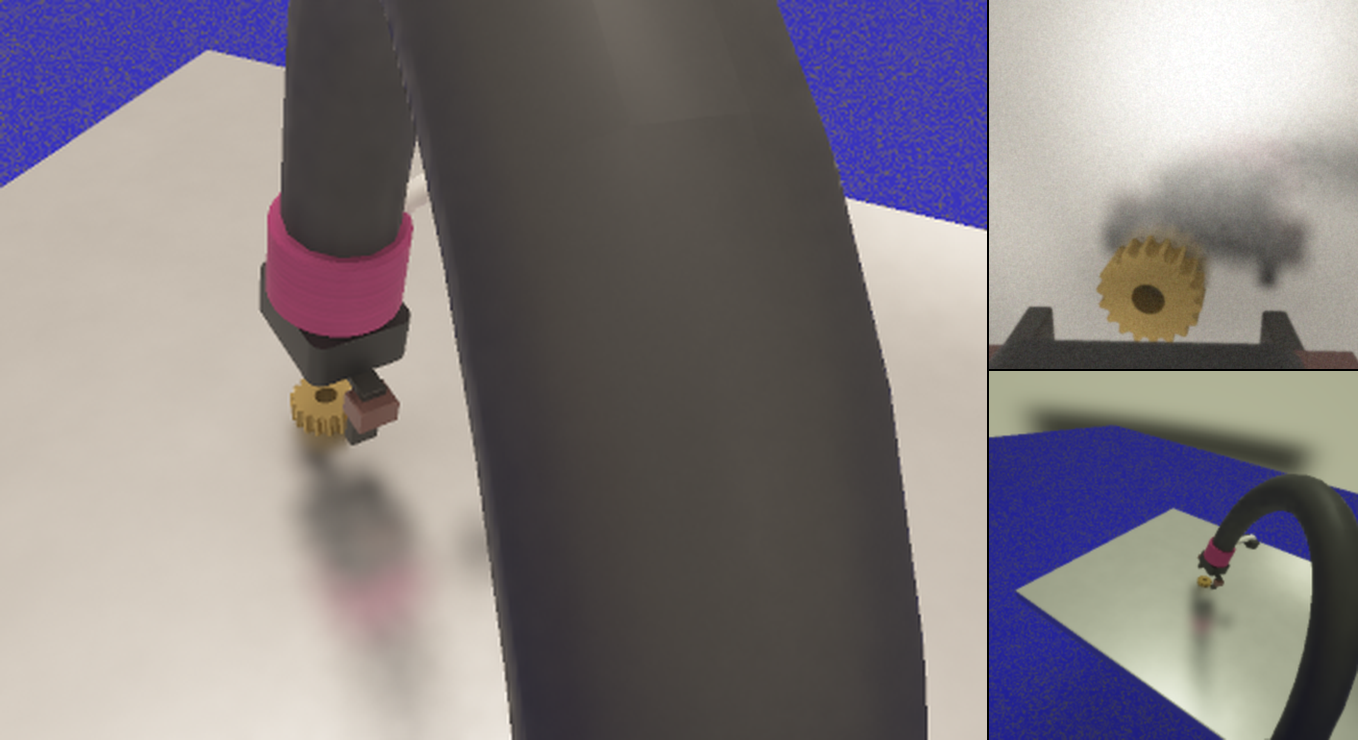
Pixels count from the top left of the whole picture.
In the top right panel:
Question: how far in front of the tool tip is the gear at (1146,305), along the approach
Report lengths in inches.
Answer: 0.8in.

